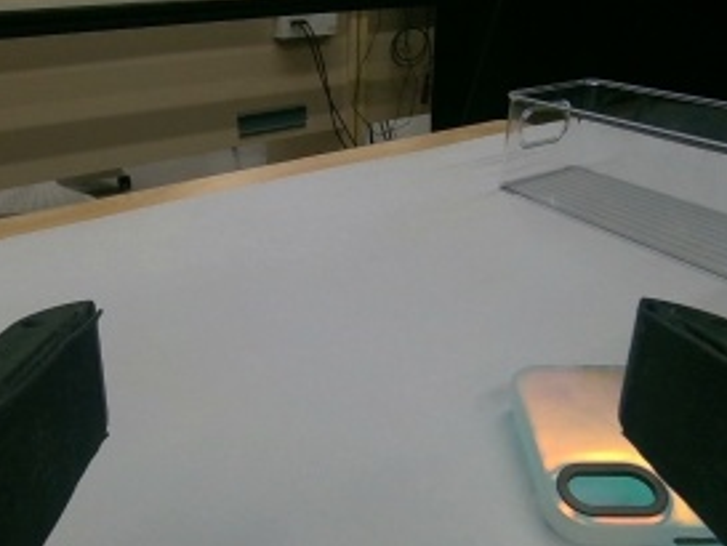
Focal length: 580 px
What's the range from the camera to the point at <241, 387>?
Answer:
That's 0.248 m.
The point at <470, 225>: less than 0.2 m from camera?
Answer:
No.
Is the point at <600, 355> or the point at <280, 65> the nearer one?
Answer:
Pretty sure it's the point at <600, 355>.
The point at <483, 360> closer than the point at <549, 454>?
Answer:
No.
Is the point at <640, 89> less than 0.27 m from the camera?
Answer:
No.
